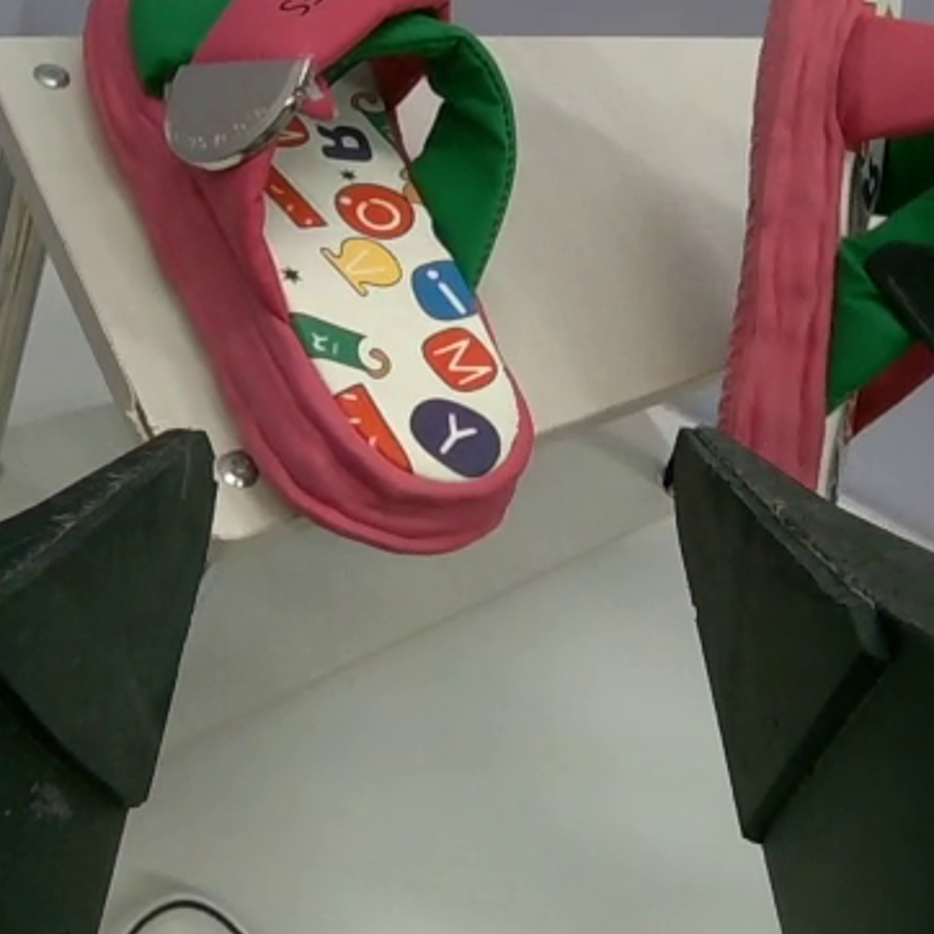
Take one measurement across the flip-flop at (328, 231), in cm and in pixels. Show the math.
Physical size ≈ 11.1 cm
Edges: (182, 296), (515, 150)
Apparent size = √((515 - 182)² + (296 - 150)²) = 364 px
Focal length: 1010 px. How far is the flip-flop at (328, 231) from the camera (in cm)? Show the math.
Distance = focal length · physical size / apparent size = 1010 · 11.1 / 364 = 30.8 cm
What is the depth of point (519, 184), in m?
0.420
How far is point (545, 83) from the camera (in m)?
0.477
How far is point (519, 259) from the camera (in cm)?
39.1
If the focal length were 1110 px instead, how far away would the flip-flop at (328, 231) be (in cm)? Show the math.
Distance = focal length · physical size / apparent size = 1110 · 11.1 / 364 = 33.8 cm
